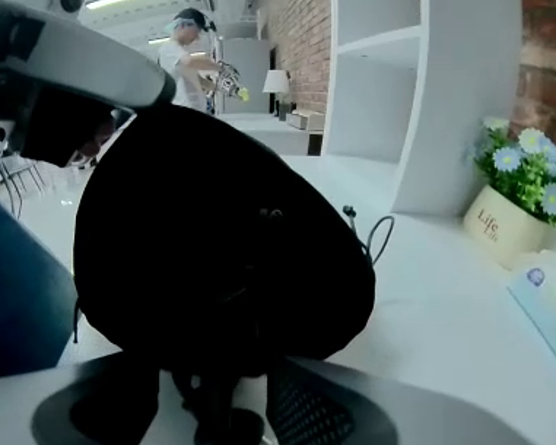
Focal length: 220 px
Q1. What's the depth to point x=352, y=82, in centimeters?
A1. Roughly 47.2 centimeters.

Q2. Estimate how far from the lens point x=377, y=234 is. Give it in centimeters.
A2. It's roughly 29.0 centimeters from the lens.

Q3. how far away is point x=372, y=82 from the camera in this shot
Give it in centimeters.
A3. 47.6 centimeters or so.

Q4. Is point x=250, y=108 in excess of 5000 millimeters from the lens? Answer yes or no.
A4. No

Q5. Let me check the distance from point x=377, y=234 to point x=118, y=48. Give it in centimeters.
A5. 30.8 centimeters

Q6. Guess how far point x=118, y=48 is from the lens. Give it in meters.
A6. Looks like 0.061 meters.

